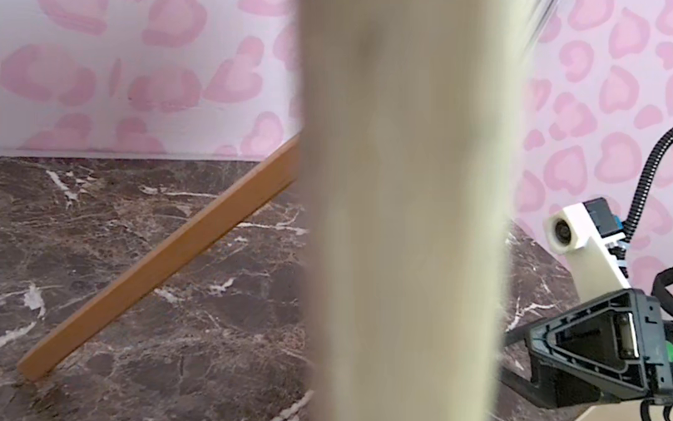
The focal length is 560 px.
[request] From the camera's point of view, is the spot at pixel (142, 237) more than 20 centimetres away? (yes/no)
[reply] yes
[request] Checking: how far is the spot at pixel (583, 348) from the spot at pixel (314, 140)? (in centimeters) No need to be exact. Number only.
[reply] 37
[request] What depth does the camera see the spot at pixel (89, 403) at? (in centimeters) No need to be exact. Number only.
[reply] 33
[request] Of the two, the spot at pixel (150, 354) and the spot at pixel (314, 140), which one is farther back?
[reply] spot at pixel (150, 354)
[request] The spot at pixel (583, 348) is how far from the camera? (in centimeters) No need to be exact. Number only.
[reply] 37
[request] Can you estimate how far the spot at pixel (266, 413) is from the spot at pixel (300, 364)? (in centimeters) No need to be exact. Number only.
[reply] 6
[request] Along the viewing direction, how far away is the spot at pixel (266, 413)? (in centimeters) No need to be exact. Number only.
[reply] 38
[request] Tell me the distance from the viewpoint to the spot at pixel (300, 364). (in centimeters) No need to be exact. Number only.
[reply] 43
